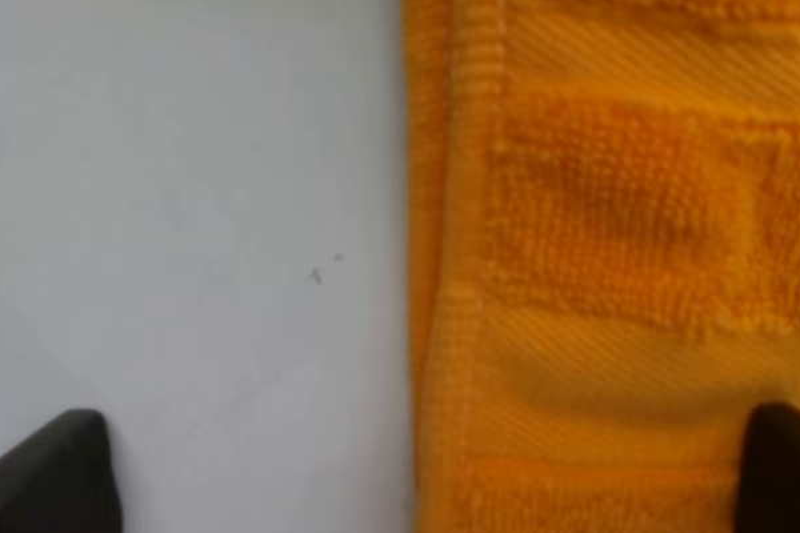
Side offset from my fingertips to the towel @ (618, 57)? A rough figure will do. Best guess: 2 cm to the right.
